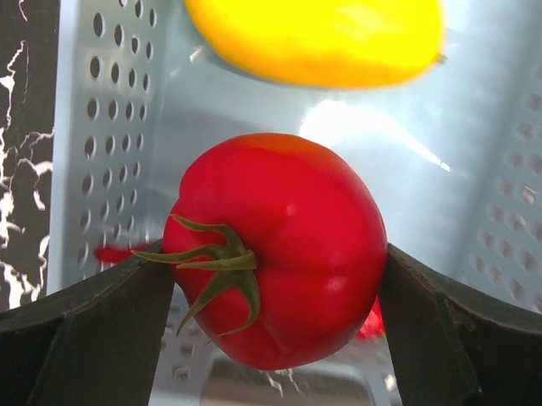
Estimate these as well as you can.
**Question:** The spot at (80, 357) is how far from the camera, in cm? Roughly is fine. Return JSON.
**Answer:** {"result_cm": 8}

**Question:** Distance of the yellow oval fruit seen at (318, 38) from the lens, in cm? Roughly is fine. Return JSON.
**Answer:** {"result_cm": 15}

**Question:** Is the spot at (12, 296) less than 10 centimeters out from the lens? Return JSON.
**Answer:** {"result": false}

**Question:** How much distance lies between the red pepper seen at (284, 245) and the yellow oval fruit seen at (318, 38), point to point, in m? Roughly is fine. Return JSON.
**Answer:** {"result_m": 0.10}

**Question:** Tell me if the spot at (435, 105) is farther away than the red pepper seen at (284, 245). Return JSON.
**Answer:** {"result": true}

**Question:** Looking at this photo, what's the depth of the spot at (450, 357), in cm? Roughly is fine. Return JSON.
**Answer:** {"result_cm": 8}

